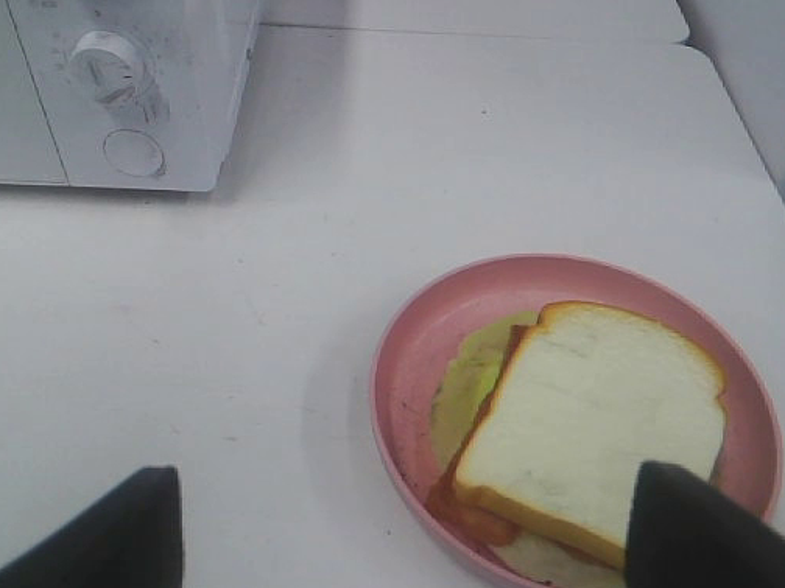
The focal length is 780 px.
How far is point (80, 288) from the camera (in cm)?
47.1
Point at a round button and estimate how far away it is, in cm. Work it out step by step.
Location: (134, 153)
Endpoints: (105, 153), (162, 153)
Size in the image = 162 - 105 = 57 px
Actual size ≈ 3.5 cm
Distance = focal length · actual size / size in the image = 780 · 3.5 / 57 = 47.9 cm
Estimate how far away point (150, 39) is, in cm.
42.8
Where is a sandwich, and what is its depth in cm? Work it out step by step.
Location: (556, 399)
Endpoints: (489, 550), (648, 319)
Size in the image = √((648 - 489)² + (550 - 319)²) = 280 px
Actual size ≈ 14.6 cm
Distance = focal length · actual size / size in the image = 780 · 14.6 / 280 = 40.7 cm
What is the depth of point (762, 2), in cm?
60.9
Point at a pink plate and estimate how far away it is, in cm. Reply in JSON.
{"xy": [485, 293], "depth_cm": 46.1}
